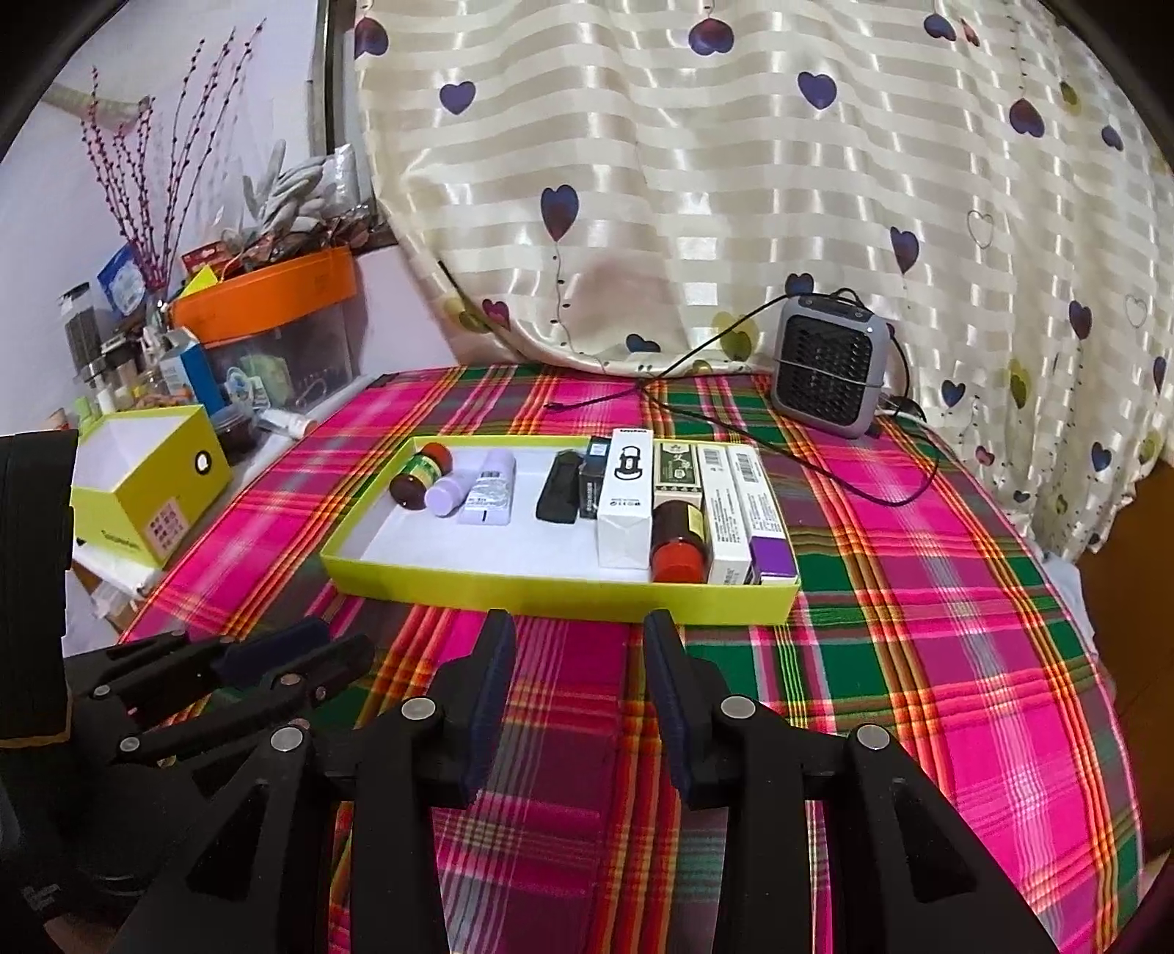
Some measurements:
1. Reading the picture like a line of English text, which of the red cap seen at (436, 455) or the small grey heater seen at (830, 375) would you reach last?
The small grey heater
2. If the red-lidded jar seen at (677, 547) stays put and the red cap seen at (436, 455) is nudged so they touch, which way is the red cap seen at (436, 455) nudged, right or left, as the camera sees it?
Right
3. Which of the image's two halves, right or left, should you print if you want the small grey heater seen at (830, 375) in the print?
Right
